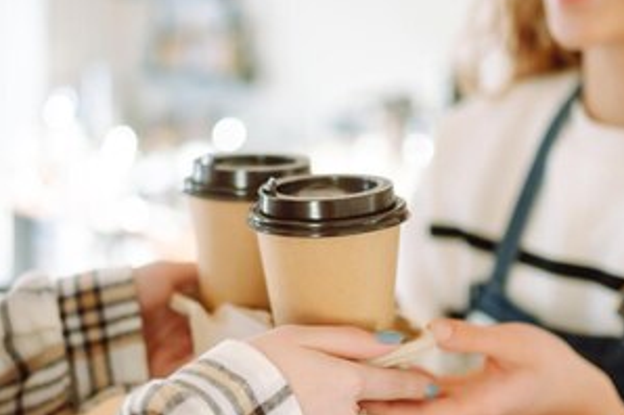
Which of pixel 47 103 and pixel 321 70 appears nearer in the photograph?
pixel 321 70

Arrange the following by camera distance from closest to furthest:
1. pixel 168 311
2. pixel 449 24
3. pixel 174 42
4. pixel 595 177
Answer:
pixel 168 311
pixel 595 177
pixel 449 24
pixel 174 42

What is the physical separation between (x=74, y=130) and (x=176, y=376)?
3351 mm

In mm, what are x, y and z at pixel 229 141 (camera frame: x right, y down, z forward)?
(-275, -218, 3703)

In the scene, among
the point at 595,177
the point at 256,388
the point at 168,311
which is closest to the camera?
the point at 256,388

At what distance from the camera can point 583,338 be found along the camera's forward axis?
131 cm

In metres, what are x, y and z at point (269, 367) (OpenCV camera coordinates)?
(-0.03, 0.12, 0.80)

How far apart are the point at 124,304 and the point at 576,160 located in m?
0.64

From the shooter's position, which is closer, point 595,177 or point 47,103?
point 595,177

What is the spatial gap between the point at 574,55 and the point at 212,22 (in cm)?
265

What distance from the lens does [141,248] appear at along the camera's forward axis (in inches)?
133

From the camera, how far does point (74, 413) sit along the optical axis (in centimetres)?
111

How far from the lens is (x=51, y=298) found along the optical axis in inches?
42.8

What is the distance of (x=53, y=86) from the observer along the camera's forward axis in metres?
4.49

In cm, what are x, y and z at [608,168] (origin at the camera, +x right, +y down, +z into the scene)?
(37, -5, 139)

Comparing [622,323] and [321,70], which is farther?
[321,70]

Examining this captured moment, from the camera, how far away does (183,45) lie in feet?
13.4

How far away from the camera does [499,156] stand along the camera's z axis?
1523mm

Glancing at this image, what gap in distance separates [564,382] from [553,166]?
0.50 metres

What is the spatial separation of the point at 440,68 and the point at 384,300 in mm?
2324

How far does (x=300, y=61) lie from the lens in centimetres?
368

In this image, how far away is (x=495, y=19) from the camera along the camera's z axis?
1.69 meters

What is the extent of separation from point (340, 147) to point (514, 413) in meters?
2.16
